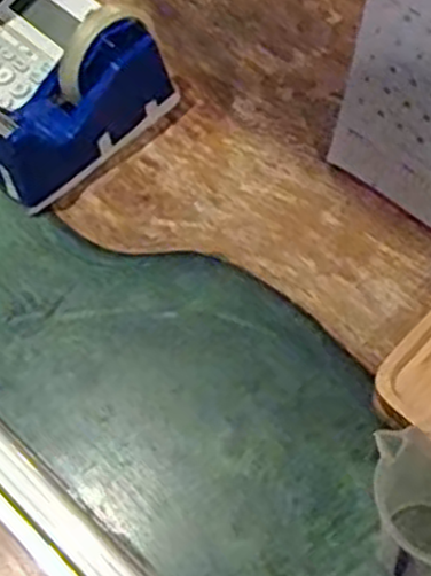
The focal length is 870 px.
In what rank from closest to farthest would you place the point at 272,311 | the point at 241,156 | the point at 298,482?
the point at 298,482 < the point at 272,311 < the point at 241,156

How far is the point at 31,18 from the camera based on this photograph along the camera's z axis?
2.671 ft

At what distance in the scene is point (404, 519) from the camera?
56.7cm

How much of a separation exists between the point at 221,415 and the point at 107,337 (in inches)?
4.18

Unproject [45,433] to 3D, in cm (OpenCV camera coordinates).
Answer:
(-11.7, 9.9, 62.9)

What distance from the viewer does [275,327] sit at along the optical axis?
64.3cm

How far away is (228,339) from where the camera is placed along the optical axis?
643mm

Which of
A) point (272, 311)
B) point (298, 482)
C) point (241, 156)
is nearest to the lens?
point (298, 482)

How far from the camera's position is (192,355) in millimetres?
641

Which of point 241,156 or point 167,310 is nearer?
point 167,310

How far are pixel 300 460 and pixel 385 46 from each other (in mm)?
293

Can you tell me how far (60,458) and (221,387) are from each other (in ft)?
0.392

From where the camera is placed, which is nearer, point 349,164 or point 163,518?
point 163,518

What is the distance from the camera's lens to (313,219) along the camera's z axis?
69.0 cm

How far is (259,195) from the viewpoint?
71.0 centimetres

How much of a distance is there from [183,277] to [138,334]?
57 mm

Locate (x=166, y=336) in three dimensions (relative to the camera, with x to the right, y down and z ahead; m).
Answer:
(-0.035, 0.035, 0.651)

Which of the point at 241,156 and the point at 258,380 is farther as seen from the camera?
the point at 241,156

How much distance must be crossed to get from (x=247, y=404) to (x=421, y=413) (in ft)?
0.401

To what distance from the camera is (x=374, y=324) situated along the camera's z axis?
2.112 feet

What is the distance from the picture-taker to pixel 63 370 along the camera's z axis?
649mm

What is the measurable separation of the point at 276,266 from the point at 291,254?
16 millimetres

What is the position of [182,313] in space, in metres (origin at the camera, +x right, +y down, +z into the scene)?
(-0.024, 0.018, 0.657)
